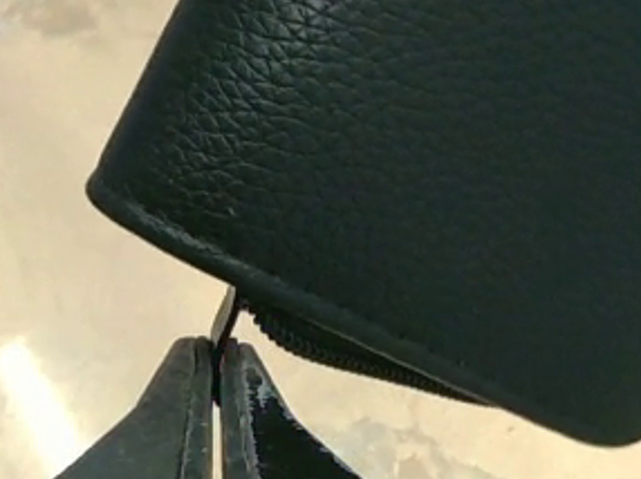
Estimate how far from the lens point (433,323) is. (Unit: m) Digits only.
0.128
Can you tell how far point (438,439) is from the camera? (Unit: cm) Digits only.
47.3
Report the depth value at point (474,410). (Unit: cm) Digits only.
48.7
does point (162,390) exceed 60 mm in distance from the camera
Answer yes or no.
Yes
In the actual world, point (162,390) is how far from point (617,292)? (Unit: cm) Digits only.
7.0
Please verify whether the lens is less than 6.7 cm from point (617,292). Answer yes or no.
No
